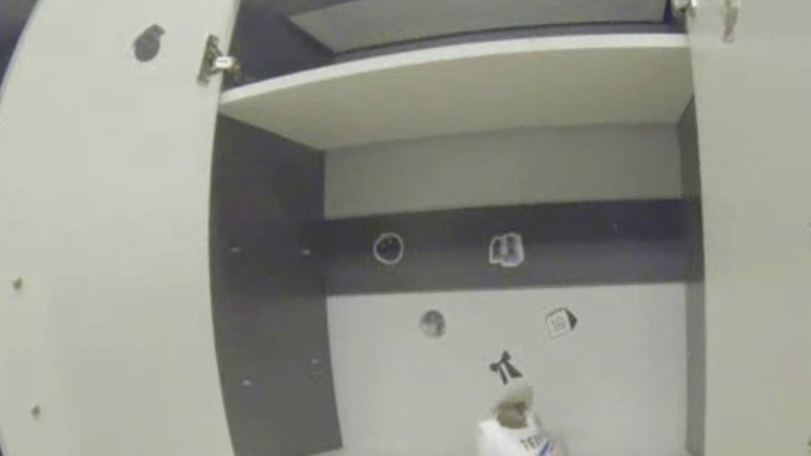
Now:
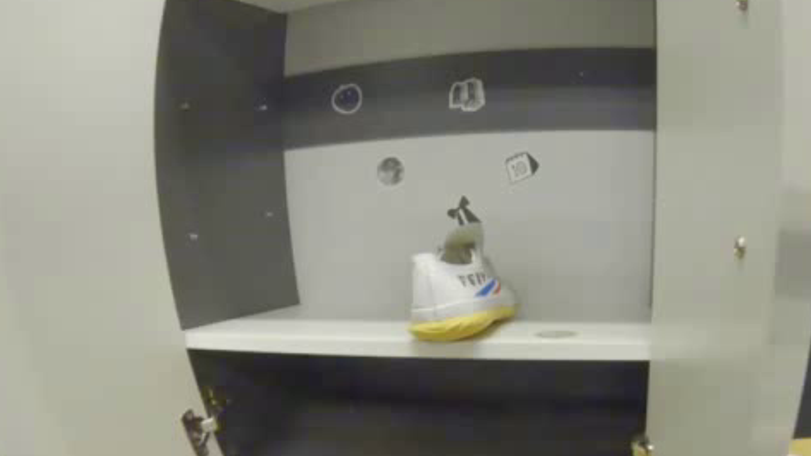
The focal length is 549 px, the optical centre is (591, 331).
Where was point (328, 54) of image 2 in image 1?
[367, 198]
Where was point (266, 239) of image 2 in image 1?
[312, 385]
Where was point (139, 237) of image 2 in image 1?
[195, 382]
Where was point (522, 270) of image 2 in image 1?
[567, 425]
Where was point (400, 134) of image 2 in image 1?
[441, 287]
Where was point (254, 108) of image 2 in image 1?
[297, 252]
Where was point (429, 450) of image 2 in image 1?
out of view
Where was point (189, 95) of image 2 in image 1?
[238, 237]
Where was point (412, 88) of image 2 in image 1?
[452, 241]
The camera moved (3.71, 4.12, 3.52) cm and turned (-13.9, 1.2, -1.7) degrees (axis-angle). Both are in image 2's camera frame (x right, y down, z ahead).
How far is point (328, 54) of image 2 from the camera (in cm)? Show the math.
In image 1: (367, 198)
Lens distortion: too large to triangulate
Estimated depth ~ 58.0 cm
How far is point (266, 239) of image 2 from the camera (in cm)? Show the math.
In image 1: (312, 385)
Lens distortion: too large to triangulate
Estimated depth ~ 61.1 cm
